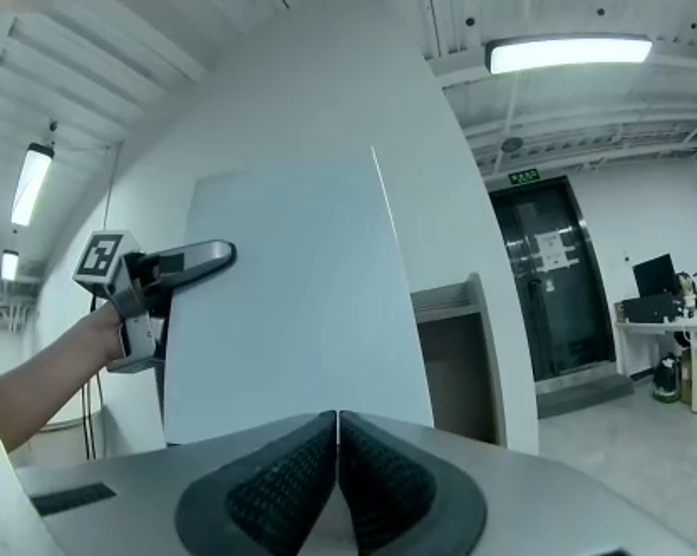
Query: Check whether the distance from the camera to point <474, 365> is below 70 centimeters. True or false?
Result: True.
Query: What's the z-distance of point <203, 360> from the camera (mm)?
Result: 208 millimeters.
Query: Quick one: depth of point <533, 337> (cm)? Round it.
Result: 266 centimeters.
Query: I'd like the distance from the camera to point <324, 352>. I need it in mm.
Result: 207 millimeters.
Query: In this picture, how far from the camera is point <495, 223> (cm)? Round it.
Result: 50 centimeters.
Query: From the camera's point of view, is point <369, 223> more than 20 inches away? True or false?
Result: False.
